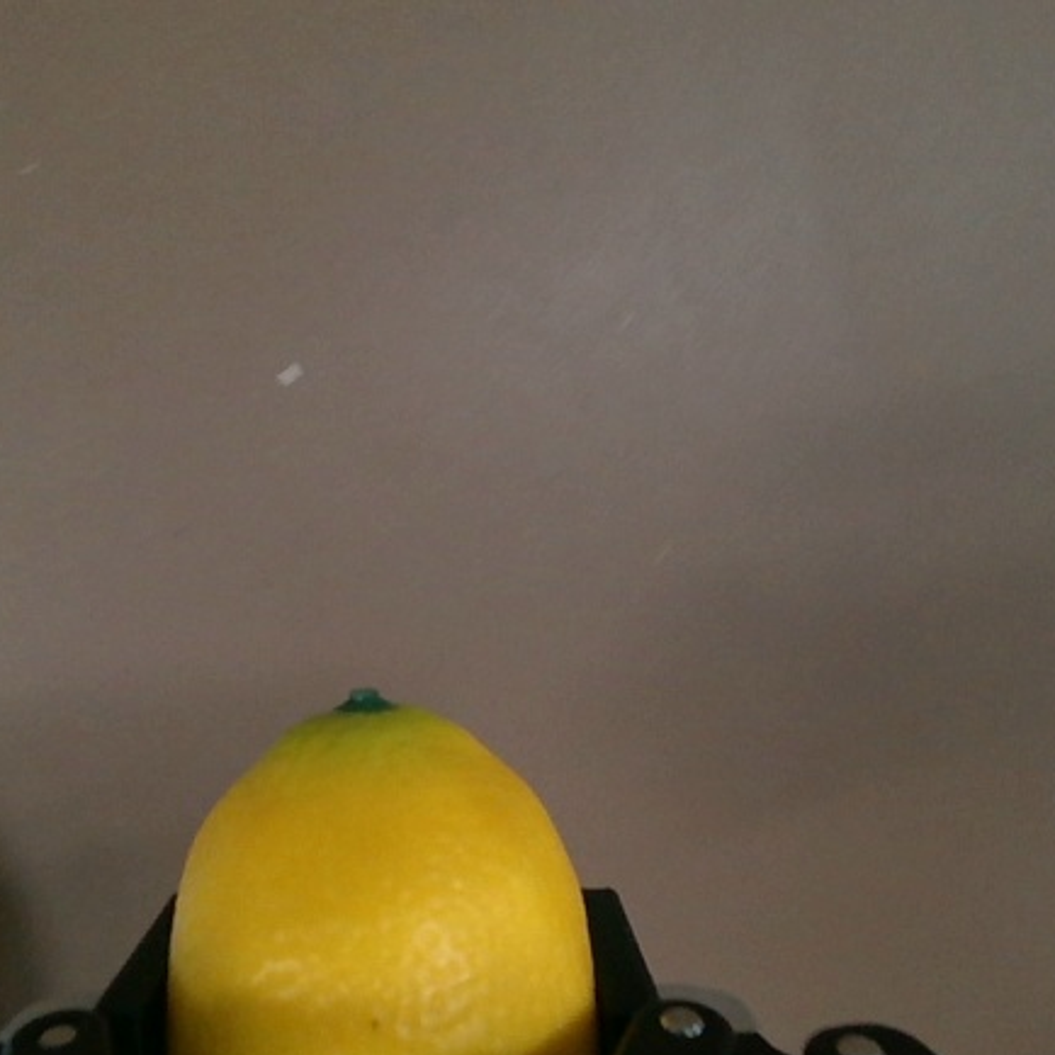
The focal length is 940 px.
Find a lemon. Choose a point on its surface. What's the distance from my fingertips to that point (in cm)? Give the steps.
Where the fingertips would meet: pixel (393, 929), depth ≈ 16.4 cm
Lemon: pixel (382, 990), depth ≈ 10.4 cm
Ahead = object depth - fingertip depth = 10.4 - 16.4 = -6.0 cm
Right of the fingertips ≈ 0.3 cm
Down from the fingertips ≈ -1.5 cm
Total distance = √(ahead² + right² + down²) = √((-6.0)² + 0.3² + (-1.5)²) = 6.2 cm
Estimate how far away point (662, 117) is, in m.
0.325
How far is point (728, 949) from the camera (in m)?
0.347
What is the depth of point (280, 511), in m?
0.322
